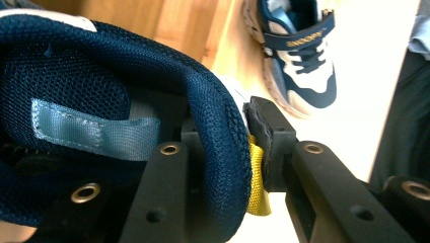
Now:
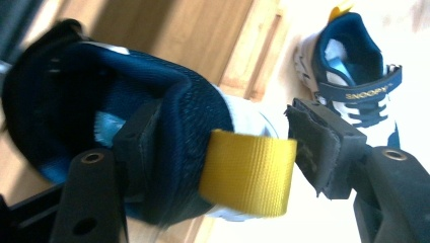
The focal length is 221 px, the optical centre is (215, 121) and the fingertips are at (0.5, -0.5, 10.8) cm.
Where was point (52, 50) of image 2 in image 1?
out of view
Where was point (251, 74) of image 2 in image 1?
[185, 25]
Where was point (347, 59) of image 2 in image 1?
[290, 8]
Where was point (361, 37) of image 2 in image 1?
out of view
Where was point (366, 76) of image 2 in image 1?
[305, 22]
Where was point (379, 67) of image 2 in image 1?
[314, 12]
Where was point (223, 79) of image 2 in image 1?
[158, 32]
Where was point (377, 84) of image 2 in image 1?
[313, 29]
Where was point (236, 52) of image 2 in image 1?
[167, 2]
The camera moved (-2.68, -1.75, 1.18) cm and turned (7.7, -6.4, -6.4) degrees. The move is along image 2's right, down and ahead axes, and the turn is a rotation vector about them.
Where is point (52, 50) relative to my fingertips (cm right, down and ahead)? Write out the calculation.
Match in image 1: out of view, so can't triangulate
Estimated depth ≈ 12.0 cm
Right of the camera ≈ -9.0 cm
Down from the camera ≈ -3.9 cm
Offset = (right, down, depth) − fingertips = (-9.0, -3.9, 12.0) − (0.5, -0.5, 10.8) = (-9.5, -3.4, 1.2) cm
Between the fingers? no
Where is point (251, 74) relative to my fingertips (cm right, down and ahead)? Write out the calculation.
Match in image 1: (185, 25)
Lens distortion: small
With the camera's turn undone = (185, 25) rotated by (-7.7, 6.4, 6.4) degrees = (219, 58)
Disparity in x = 219 − 251 = -32 px
Pixels from centre = 219 − 215 = 4 px
Depth = (focal length × move right − pixels from centre × move ahead) / disparity = (221 × (-2.68) − 4 × 1.18) / (-32) = (-592.28 − 4.72) / (-32) = -597 / (-32) = 18.7 cm
Right of the camera = (x − centre x) × depth / focal length = (251 − 215) × 18.7 / 221 = 3.0 cm
Down from the camera = (y − centre y) × depth / focal length = (74 − 121) × 18.7 / 221 = -4.0 cm
Offset = (right, down, depth) − fingertips = (3.0, -4.0, 18.7) − (0.5, -0.5, 10.8) = (2.5, -3.5, 7.9) cm
Between the fingers? no
